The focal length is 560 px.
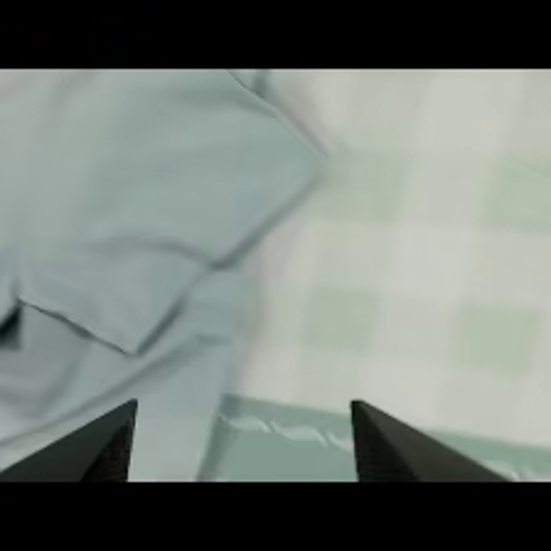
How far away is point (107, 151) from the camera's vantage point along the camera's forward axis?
0.346 m

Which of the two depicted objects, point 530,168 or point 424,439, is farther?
point 530,168

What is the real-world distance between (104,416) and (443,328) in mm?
201

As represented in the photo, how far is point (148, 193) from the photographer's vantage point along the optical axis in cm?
34.5

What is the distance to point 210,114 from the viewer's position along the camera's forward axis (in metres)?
0.321

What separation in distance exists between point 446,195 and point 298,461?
18.2 cm

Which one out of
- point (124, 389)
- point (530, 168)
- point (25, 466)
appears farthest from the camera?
point (124, 389)

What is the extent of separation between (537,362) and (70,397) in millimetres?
288

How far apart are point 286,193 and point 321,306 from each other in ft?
0.222

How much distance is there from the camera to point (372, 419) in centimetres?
17.6

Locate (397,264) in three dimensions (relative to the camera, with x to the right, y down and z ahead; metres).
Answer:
(0.086, -0.023, 0.305)

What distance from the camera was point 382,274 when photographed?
0.310 meters

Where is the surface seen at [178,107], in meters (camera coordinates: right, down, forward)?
(-0.035, -0.115, 0.326)

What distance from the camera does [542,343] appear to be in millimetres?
289

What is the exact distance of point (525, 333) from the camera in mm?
291

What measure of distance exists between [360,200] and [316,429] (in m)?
0.140

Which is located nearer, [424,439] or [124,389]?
[424,439]

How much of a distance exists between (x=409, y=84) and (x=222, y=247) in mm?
134

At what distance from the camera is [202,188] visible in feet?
1.095

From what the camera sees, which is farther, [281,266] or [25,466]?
[281,266]

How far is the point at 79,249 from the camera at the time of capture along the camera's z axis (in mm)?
368

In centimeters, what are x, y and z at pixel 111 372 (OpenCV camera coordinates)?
(-8.7, 4.5, 38.3)

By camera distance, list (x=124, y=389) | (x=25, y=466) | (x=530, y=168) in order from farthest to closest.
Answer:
(x=124, y=389) > (x=530, y=168) > (x=25, y=466)
